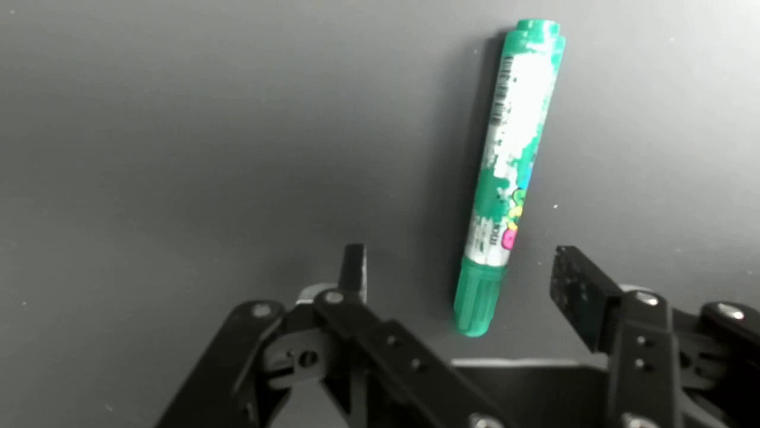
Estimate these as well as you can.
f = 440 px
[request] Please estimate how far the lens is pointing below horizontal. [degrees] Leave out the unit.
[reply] 73
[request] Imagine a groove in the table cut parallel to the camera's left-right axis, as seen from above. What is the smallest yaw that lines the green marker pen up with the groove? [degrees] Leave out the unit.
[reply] 82
